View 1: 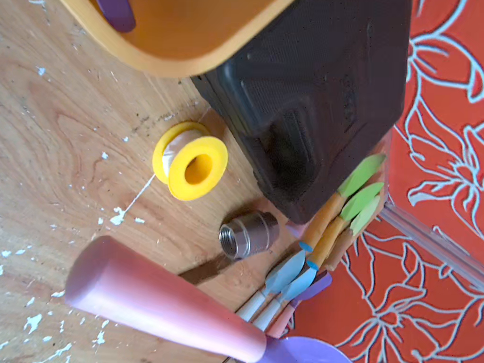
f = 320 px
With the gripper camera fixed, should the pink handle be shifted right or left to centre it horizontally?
right

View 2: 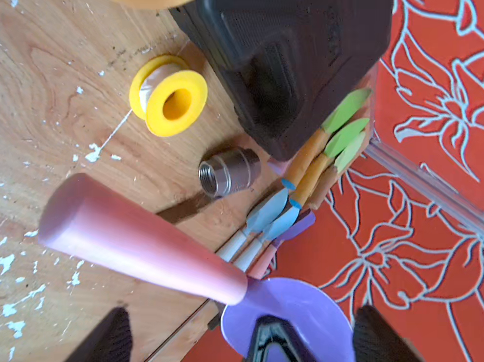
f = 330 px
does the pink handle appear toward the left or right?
left

